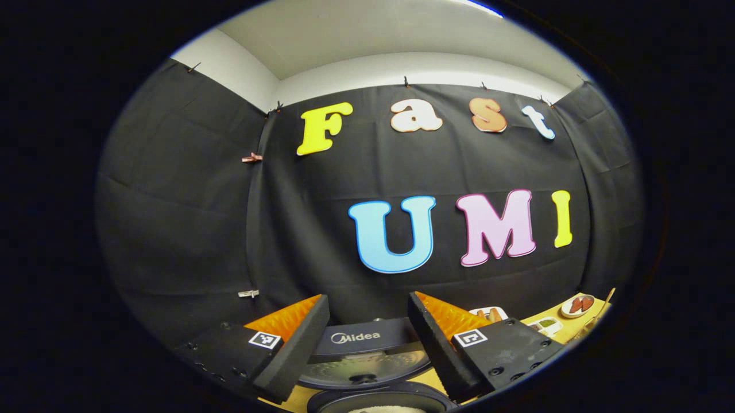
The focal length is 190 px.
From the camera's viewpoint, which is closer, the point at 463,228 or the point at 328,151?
the point at 463,228

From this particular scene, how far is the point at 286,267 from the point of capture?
0.674 m

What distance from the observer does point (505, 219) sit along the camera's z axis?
21.96 inches

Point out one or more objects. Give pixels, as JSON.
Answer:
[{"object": "raised lid", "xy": [367, 344]}]

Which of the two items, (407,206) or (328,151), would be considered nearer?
(407,206)

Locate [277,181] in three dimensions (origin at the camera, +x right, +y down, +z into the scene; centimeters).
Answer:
(-41.5, -15.1, 76.0)

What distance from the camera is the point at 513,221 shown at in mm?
547

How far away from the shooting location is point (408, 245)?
2.057ft

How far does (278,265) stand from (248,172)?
1.713ft

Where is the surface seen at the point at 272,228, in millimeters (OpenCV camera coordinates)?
(-420, 87, 725)

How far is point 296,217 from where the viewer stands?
0.716 m

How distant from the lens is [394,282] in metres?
0.601

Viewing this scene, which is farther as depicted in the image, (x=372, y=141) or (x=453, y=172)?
(x=372, y=141)

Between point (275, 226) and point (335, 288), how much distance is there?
38.9 centimetres

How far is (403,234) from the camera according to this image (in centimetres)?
64.0

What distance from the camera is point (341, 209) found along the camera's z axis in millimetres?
716

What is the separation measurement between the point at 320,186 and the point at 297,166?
18.0 centimetres

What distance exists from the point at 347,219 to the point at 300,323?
61.5cm
